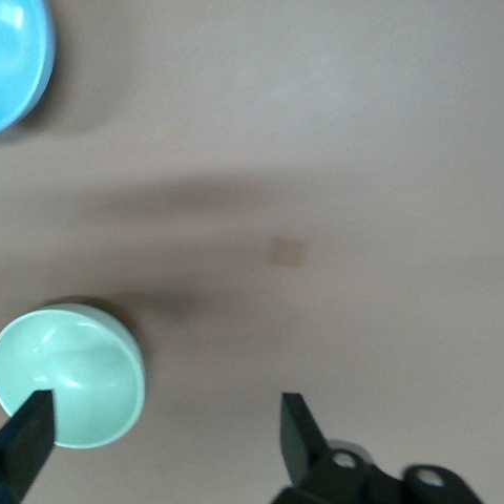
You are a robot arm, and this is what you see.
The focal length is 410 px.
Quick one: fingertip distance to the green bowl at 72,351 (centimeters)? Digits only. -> 22.8
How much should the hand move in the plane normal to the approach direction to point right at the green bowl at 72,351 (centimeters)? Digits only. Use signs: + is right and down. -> (-10.0, 5.2)
